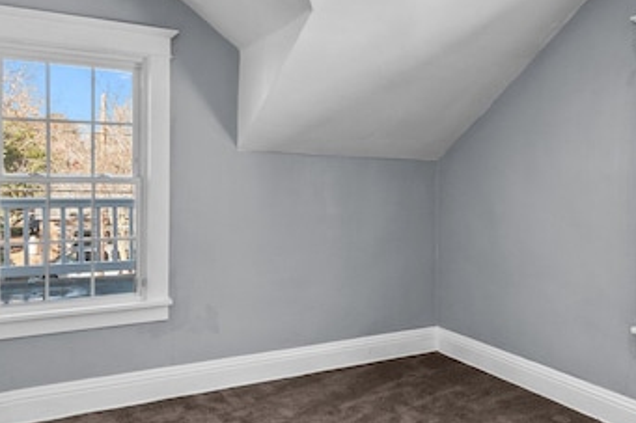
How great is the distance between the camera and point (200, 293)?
12.0ft

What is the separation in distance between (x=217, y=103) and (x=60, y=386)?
1860mm

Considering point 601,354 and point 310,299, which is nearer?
point 601,354

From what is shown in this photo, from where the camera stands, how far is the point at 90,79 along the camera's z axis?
345cm

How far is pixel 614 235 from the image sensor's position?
3.14m

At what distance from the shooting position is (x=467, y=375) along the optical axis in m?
3.91

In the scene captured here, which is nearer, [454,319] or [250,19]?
[250,19]

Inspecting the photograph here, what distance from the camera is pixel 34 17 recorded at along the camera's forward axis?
10.4 ft

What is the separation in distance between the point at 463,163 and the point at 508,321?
1.17 meters

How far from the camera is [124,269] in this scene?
3.63 m

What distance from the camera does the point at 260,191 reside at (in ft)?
12.6

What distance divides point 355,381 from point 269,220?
1199 mm

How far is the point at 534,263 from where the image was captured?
3649 mm

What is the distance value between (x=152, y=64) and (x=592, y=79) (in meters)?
2.54

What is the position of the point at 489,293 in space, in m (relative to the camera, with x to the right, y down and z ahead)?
(1.19, 0.57, 4.00)

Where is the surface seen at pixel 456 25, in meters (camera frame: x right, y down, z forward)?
(0.77, -1.03, 3.21)

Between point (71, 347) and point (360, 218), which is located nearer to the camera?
point (71, 347)

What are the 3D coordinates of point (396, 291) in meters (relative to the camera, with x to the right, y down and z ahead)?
(0.60, 0.60, 4.38)

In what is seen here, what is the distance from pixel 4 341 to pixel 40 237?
59cm

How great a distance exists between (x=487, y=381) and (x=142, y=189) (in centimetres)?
251

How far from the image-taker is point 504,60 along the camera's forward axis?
3.57 metres
